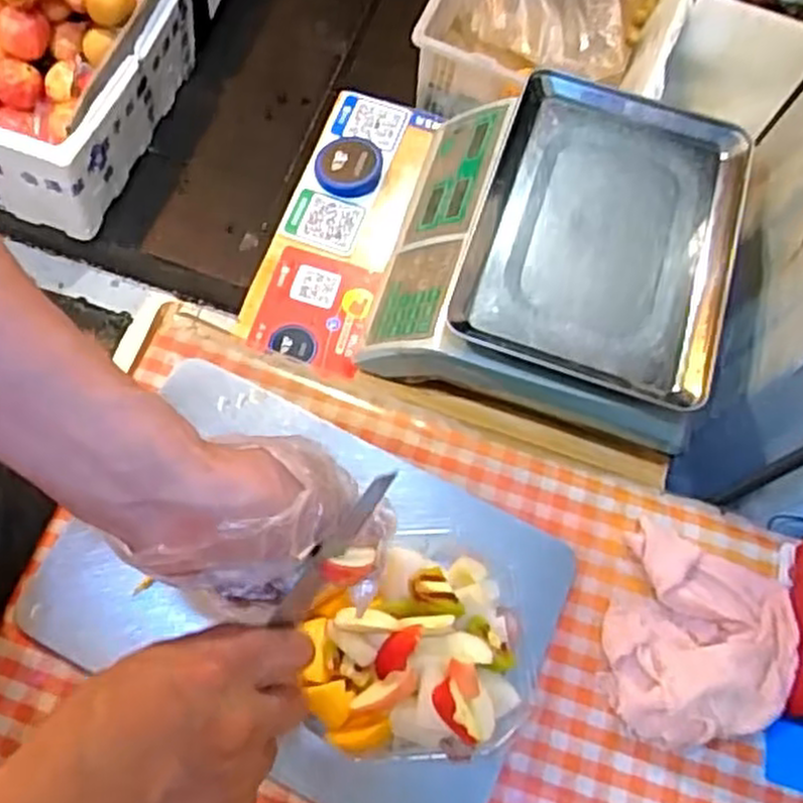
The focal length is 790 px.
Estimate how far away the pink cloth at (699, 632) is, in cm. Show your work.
Endpoints: (672, 526), (674, 749)
Actual size ~ 15.4 cm
Size in pixels = sqrt((674 - 672)**2 + (749 - 526)**2) = 223 px
Distance = focal length * actual size / size in pixels = 790 * 15.4 / 223 = 54.6 cm
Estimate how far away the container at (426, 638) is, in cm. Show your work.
Endpoints: (302, 626), (516, 628)
Actual size ~ 14.3 cm
Size in pixels = sqrt((516 - 302)**2 + (628 - 626)**2) = 214 px
Distance = focal length * actual size / size in pixels = 790 * 14.3 / 214 = 52.8 cm
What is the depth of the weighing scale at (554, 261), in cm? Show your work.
Endpoints: (405, 216), (728, 302)
Actual size ~ 34.1 cm
Size in pixels = sqrt((728 - 405)**2 + (302 - 216)**2) = 334 px
Distance = focal length * actual size / size in pixels = 790 * 34.1 / 334 = 80.7 cm
